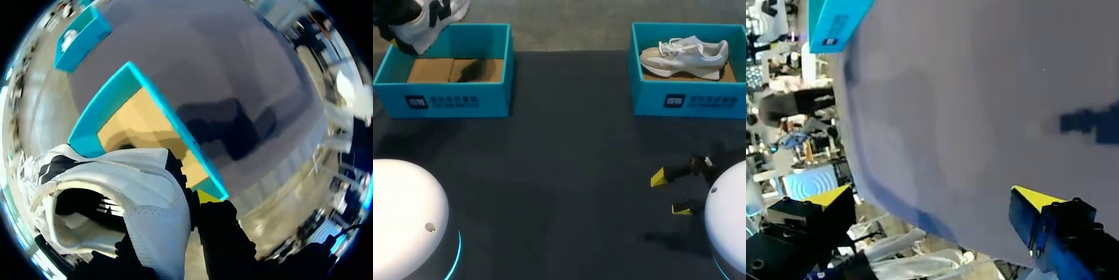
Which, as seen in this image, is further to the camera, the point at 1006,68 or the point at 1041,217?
the point at 1006,68

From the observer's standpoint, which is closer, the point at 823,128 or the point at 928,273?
the point at 928,273

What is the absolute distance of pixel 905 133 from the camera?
510 mm

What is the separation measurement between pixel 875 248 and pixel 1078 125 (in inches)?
74.72

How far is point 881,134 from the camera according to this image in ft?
2.031

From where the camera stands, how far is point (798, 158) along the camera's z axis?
4.037 metres

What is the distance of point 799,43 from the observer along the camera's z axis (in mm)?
5421

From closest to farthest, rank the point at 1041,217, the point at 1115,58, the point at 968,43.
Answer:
the point at 1041,217
the point at 1115,58
the point at 968,43

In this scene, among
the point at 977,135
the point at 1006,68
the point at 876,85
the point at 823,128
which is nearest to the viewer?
the point at 1006,68

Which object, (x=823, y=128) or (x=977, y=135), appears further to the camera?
(x=823, y=128)

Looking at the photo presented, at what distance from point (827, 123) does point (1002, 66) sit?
13.385 ft

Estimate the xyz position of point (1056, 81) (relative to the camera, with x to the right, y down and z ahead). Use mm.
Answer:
(147, -65, 218)

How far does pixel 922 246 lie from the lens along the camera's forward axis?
2356mm

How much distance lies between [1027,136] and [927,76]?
22.0cm

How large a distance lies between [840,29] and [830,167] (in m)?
3.142

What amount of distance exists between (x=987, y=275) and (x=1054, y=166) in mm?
1836

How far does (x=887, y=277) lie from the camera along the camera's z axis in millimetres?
1452

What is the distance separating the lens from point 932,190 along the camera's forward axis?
47.7 centimetres

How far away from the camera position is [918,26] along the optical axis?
0.381 m

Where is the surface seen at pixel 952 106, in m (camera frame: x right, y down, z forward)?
(0.035, -0.057, 0.367)

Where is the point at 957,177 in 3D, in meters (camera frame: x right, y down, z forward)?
(0.047, 0.071, 0.400)

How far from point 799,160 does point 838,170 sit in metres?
1.344

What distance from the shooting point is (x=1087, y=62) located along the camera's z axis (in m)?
0.182
